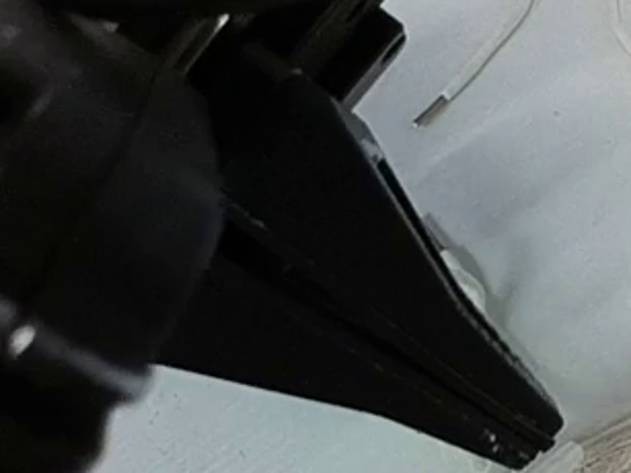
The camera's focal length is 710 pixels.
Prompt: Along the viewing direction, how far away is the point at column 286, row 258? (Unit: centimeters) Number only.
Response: 10.5

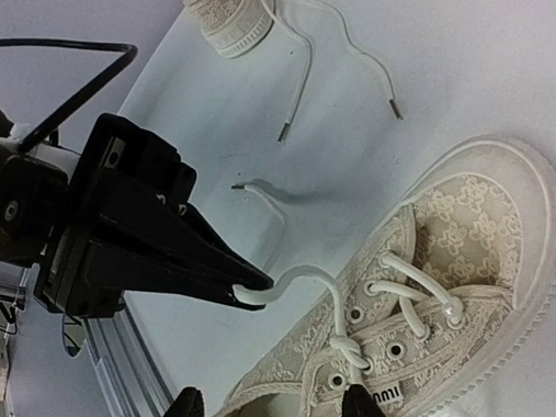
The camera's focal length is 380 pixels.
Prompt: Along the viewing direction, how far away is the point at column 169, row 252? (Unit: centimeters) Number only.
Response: 15.3

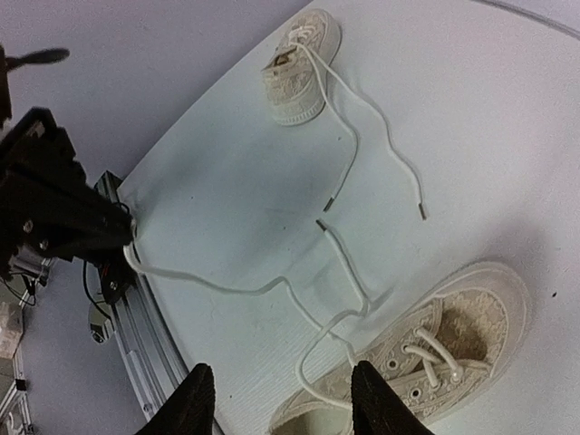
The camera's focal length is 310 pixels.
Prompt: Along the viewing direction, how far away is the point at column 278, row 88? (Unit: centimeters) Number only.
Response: 37.2

